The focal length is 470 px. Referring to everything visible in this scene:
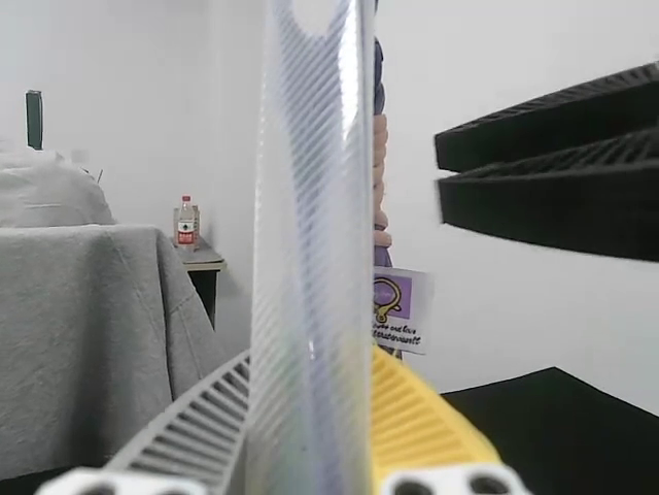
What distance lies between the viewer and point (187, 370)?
0.617 m

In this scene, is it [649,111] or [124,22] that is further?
[124,22]

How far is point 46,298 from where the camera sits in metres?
0.518

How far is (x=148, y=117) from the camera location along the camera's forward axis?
79.57 inches

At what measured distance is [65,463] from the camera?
0.536m

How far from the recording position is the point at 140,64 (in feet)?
6.511

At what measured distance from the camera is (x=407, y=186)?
4.068 ft

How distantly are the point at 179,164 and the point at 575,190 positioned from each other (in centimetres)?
208.6

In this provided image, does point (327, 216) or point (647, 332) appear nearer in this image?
point (327, 216)

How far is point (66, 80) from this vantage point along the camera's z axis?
1.941 metres

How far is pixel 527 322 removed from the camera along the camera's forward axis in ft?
2.948

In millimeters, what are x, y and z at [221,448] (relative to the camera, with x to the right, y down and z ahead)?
(-25, 53, 121)

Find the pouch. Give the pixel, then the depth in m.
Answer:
(310, 206), 0.127 m

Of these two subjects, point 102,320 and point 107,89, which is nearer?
point 102,320

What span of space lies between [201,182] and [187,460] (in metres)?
2.056

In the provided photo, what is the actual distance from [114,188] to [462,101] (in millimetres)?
1560

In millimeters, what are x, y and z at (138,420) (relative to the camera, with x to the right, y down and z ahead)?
(-226, 222, 589)

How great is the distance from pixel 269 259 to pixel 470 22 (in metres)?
1.103
